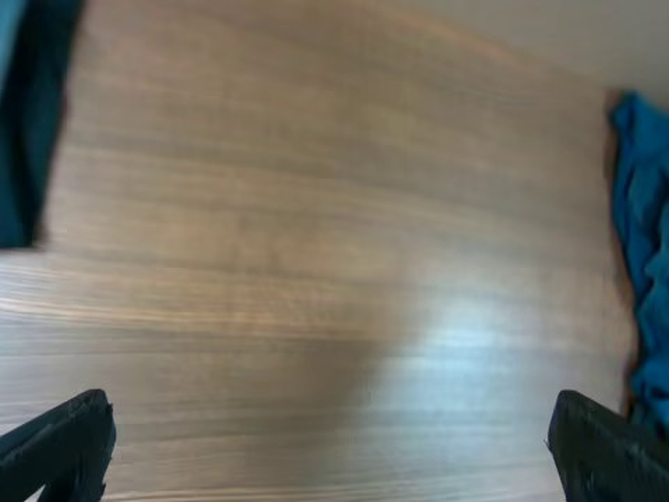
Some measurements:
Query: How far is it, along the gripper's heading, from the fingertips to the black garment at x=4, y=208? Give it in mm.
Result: 210
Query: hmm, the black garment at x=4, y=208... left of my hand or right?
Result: left
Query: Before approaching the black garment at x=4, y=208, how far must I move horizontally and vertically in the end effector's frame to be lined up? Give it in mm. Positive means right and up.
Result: -220, -33
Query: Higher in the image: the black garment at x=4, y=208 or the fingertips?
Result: the black garment at x=4, y=208
